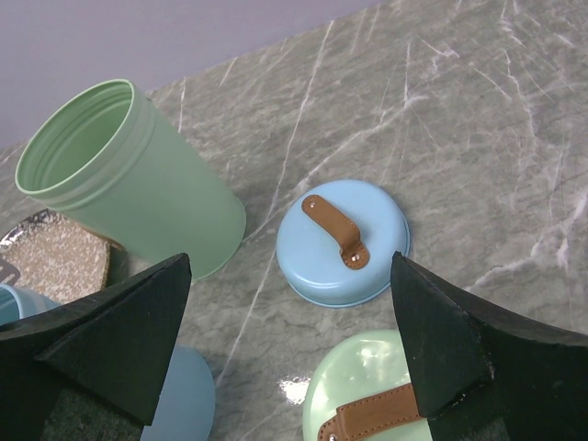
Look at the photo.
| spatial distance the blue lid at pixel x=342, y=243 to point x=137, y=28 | 46.0 cm. |
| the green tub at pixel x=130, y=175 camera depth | 24.4 cm. |
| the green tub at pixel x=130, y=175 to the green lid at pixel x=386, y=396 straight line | 21.4 cm. |
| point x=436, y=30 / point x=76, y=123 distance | 37.5 cm. |
